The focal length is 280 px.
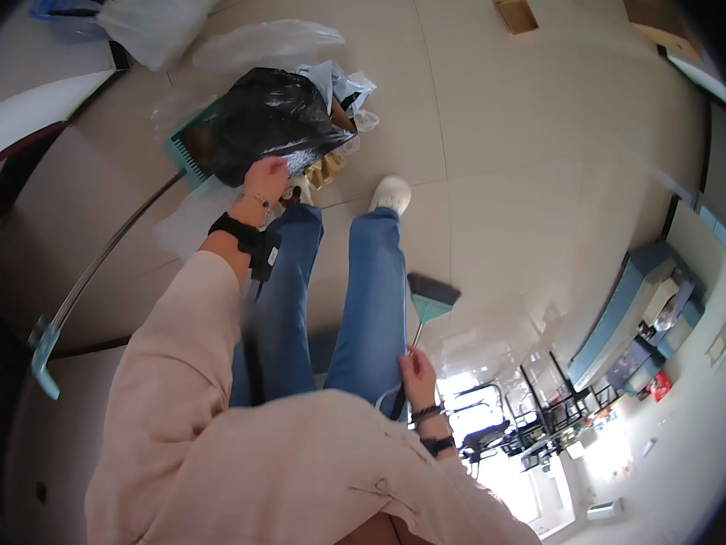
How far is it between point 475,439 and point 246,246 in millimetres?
2073

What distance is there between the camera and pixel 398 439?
235 mm

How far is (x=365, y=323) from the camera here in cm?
53.0

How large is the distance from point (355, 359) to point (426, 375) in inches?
5.45

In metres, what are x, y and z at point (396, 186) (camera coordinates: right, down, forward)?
(0.104, -0.266, 0.830)

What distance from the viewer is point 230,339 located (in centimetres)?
24.2

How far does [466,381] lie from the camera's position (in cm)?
222.2

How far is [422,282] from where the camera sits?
1142mm

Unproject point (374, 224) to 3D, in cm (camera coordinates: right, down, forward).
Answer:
(3.2, -13.1, 74.9)

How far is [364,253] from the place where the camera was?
2.162 feet

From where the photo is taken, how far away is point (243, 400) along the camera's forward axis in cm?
36.2

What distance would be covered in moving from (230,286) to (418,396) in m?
0.328

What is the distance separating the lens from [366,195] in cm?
91.0

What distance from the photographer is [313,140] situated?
1.981 ft

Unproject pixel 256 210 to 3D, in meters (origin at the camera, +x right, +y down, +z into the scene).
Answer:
(-0.134, -0.080, 0.328)

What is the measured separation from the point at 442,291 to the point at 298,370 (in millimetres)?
860
